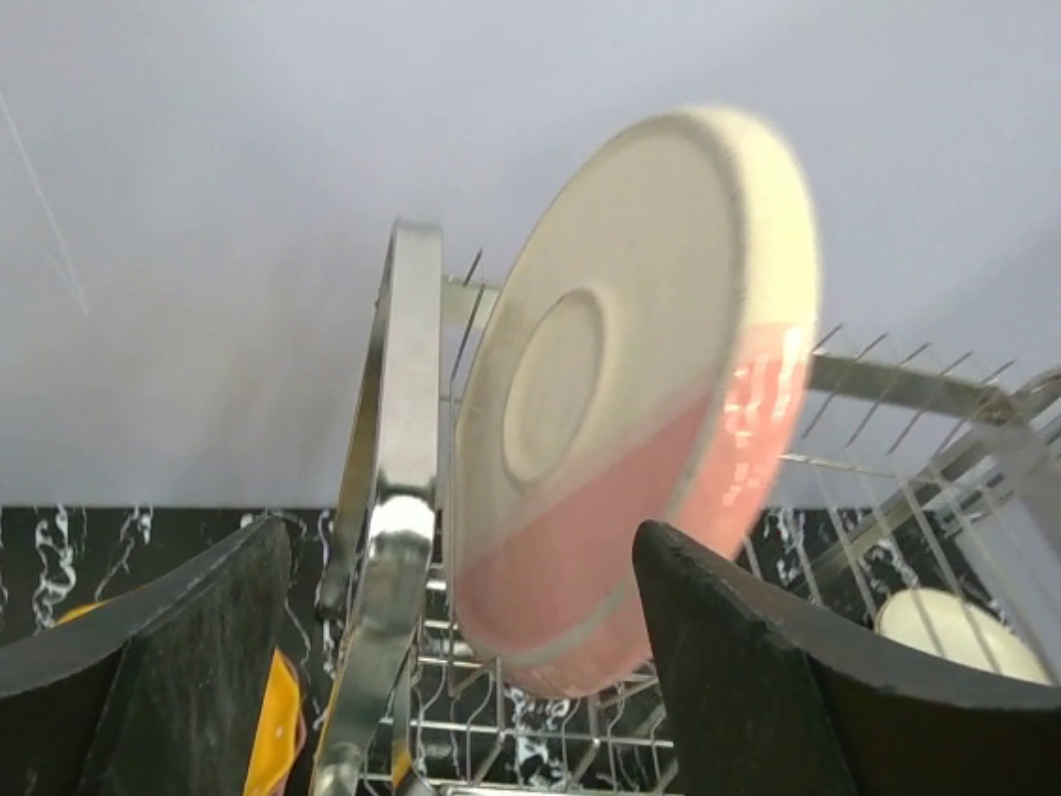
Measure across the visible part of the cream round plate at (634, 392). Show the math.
Physical size ≈ 18.1 cm
Opposite edges: (519, 686), (742, 113)
Apparent size = √((742 - 519)² + (686 - 113)²) = 615 px
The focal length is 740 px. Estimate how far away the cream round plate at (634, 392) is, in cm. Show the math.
Depth = focal length × physical size / apparent size = 740 × 18.1 / 615 = 21.8 cm
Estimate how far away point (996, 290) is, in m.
0.621
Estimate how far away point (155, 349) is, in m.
0.513
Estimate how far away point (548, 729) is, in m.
0.618
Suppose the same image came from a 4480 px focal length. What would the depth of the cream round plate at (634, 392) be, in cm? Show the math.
Depth = focal length × physical size / apparent size = 4480 × 18.1 / 615 = 131.9 cm
